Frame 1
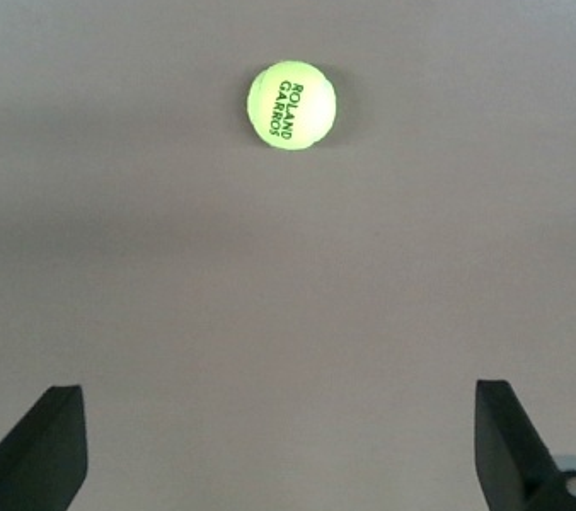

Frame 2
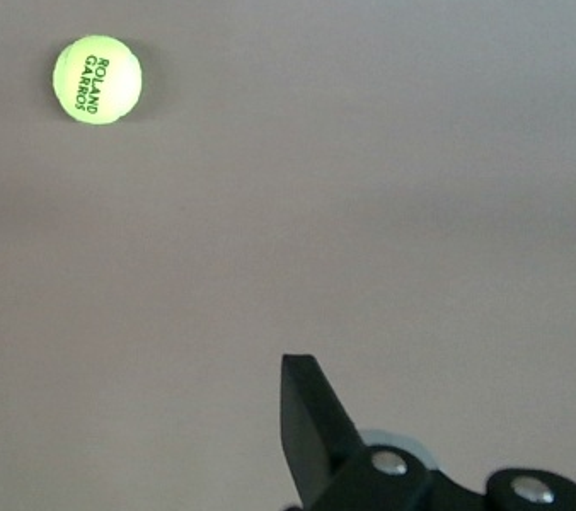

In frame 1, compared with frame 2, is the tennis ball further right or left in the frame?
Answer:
right
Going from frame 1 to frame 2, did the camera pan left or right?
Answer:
right
